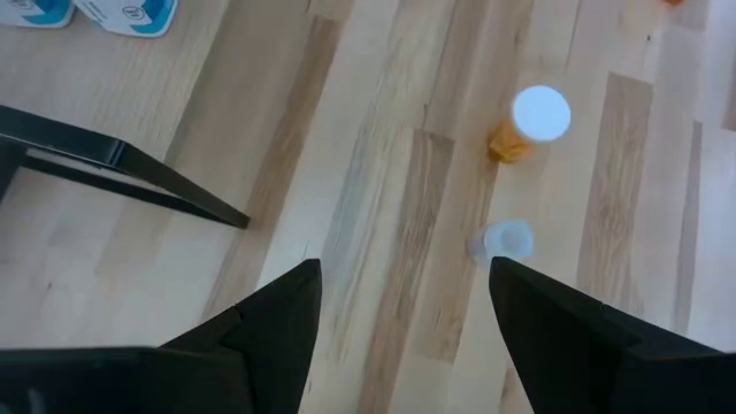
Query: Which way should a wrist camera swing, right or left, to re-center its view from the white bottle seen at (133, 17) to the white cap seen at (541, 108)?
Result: Right.
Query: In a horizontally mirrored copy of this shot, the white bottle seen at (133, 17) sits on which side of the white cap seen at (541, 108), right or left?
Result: Right.
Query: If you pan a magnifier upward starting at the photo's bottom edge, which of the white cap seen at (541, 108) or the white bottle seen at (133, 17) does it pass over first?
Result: The white cap.
